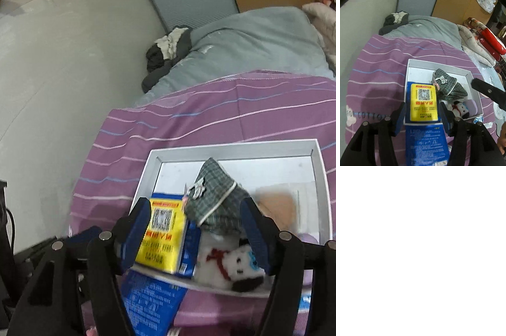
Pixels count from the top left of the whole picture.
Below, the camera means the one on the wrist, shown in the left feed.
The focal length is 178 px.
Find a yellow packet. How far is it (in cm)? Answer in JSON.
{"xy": [163, 235], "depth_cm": 21.6}
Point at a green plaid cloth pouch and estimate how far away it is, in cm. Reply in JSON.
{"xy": [215, 200], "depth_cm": 19.6}
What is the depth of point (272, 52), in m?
0.460
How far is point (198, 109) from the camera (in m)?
0.332
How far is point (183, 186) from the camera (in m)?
0.278
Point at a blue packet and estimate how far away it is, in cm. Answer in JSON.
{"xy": [150, 299], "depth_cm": 16.5}
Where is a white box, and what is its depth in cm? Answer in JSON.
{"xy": [237, 150], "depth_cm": 25.5}
